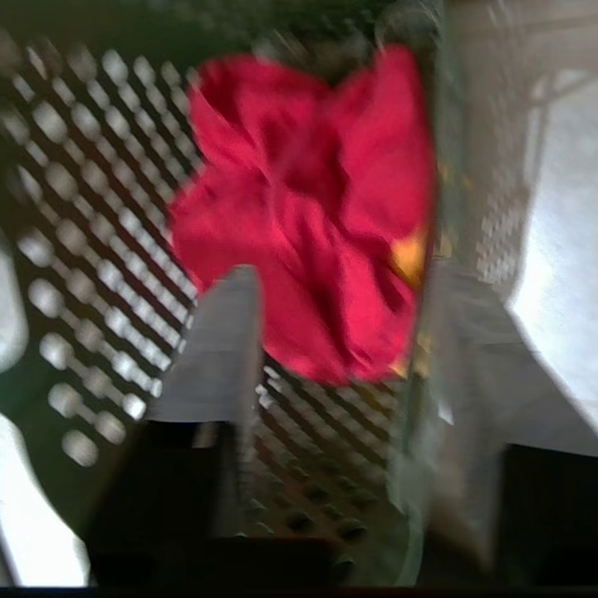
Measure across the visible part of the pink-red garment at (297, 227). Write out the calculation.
True size: about 19.7 cm
Edge pixels: (278, 360), (319, 80)
Apparent size = sqrt((319 - 278)^2 + (360 - 80)^2) = 283 px
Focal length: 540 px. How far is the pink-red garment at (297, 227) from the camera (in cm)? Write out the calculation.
Depth = focal length * true size / apparent size = 540 * 19.7 / 283 = 37.6 cm
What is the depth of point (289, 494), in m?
0.41
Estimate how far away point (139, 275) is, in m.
0.43
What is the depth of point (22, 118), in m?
0.34
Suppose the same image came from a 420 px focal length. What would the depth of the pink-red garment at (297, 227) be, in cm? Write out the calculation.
Depth = focal length * true size / apparent size = 420 * 19.7 / 283 = 29.2 cm
